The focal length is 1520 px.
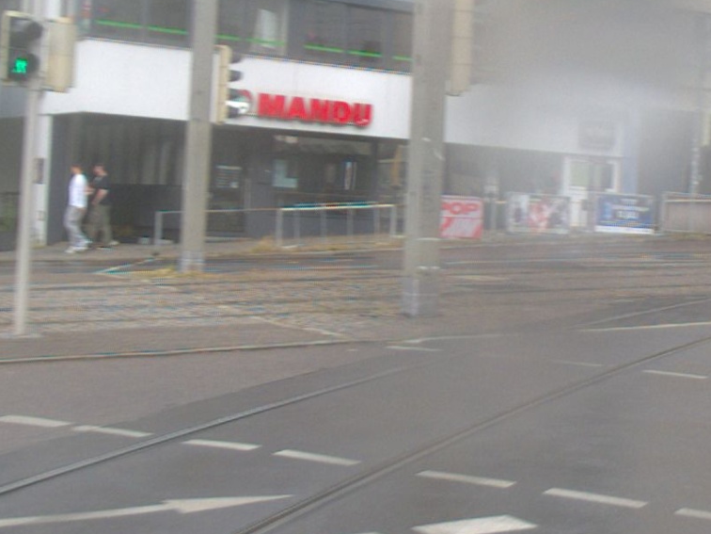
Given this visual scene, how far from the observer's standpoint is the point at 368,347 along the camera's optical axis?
13277mm

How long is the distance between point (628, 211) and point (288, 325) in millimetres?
23319

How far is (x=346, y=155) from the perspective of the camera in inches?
1492

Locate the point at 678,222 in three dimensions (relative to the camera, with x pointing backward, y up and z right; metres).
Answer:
(-37.74, 1.04, 8.10)

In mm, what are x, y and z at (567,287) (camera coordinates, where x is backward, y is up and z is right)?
(-19347, -257, 2716)

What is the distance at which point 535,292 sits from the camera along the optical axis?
18.8 metres

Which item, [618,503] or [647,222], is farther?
[647,222]

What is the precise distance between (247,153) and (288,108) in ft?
31.1

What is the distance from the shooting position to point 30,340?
13.5 m

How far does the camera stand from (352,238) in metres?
33.4

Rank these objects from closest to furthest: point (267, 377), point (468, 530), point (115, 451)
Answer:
point (468, 530), point (115, 451), point (267, 377)

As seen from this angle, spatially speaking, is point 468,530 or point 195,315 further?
point 195,315

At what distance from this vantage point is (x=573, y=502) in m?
7.24

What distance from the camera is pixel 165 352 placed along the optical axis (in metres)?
12.5

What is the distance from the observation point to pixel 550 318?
1564cm

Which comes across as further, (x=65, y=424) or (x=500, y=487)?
(x=65, y=424)

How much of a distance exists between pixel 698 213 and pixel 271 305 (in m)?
22.9

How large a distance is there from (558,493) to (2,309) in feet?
34.2

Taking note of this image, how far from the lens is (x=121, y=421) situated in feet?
31.0

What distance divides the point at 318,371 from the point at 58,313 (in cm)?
539

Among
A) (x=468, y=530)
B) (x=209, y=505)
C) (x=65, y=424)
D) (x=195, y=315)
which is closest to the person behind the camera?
(x=468, y=530)

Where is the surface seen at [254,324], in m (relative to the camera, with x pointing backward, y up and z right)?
(-14.71, -0.52, -0.97)

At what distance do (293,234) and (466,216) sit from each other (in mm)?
4980
